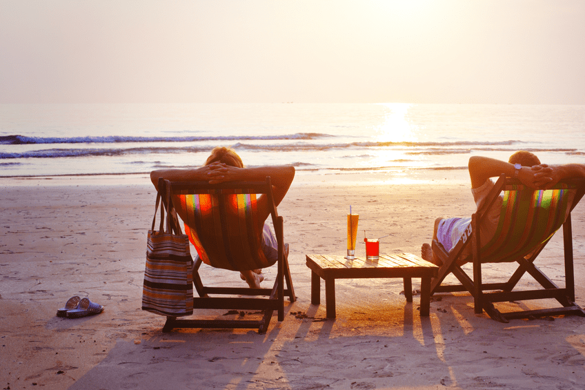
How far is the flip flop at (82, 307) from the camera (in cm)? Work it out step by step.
Opposite edges: (66, 314), (103, 307)
Real size ≈ 26.7 cm
Size in pixels = √((103 - 66)² + (314 - 307)²) = 38 px
Focal length ≈ 560 px
Distance = focal length · real size / size in pixels = 560 · 26.7 / 38 = 393.5 cm
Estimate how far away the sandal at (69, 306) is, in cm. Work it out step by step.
Opposite edges: (58, 316), (79, 296)
Real size ≈ 20.8 cm
Size in pixels = √((79 - 58)² + (316 - 296)²) = 29 px
Distance = focal length · real size / size in pixels = 560 · 20.8 / 29 = 401.7 cm
